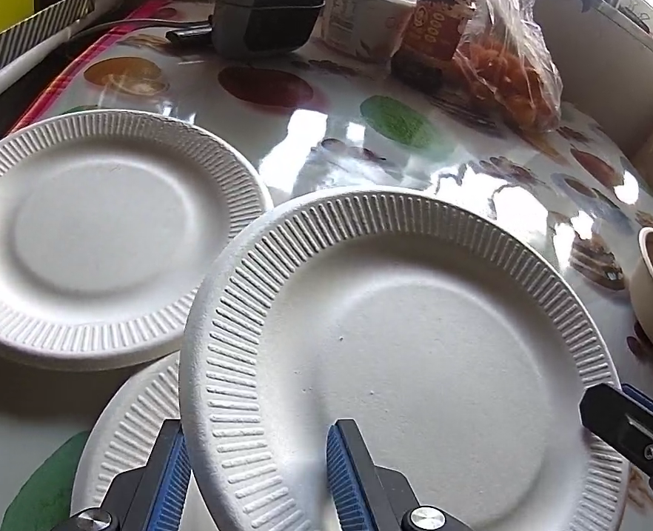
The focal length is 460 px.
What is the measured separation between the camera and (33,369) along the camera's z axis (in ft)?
0.502

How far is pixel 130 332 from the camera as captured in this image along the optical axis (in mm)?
168

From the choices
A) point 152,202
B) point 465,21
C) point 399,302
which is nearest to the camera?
point 399,302

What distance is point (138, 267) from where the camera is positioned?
0.198m

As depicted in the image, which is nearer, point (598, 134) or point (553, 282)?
point (553, 282)

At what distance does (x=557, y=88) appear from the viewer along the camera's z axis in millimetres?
498

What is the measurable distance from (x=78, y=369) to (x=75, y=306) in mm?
37

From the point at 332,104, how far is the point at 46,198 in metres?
0.251

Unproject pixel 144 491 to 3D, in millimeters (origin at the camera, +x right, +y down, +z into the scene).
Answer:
(-36, 46, 79)

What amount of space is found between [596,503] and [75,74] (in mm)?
438

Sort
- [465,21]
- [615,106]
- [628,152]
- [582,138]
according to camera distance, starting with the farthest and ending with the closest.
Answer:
1. [628,152]
2. [615,106]
3. [582,138]
4. [465,21]

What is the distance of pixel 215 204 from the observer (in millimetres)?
236

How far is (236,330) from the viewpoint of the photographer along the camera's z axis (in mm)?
128

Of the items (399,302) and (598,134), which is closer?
(399,302)

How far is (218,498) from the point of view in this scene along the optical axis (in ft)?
0.310

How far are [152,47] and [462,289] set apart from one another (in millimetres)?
366

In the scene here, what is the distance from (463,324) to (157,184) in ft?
0.568

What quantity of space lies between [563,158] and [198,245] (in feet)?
1.559

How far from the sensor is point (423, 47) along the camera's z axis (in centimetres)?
44.9

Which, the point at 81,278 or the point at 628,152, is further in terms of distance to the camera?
the point at 628,152

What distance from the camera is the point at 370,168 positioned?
0.321 metres

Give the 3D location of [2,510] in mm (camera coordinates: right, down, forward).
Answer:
(-113, 86, 113)

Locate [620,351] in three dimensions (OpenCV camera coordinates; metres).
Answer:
(0.220, 0.054, 0.280)
